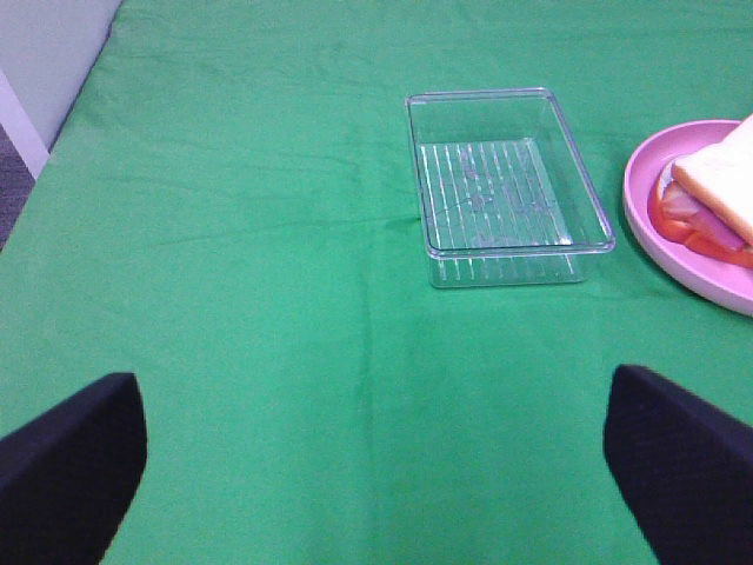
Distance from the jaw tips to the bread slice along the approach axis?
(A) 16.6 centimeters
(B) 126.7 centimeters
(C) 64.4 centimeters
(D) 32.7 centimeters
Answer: (D)
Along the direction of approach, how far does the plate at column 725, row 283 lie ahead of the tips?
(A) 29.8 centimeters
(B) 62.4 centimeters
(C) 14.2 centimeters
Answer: (A)
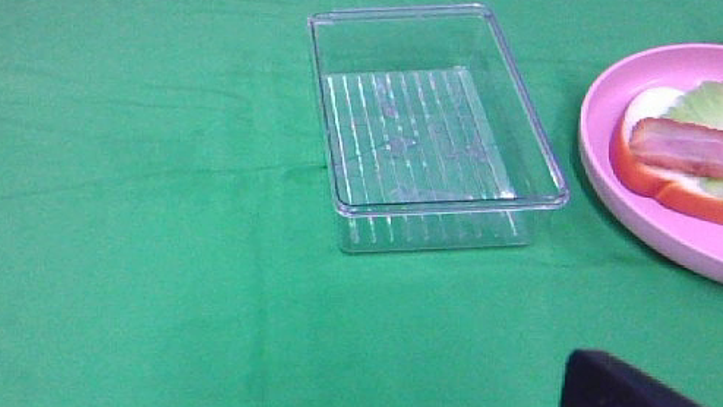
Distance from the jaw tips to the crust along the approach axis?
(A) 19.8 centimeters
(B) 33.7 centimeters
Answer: (B)
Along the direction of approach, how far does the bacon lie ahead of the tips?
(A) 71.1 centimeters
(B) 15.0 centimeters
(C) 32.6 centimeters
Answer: (C)
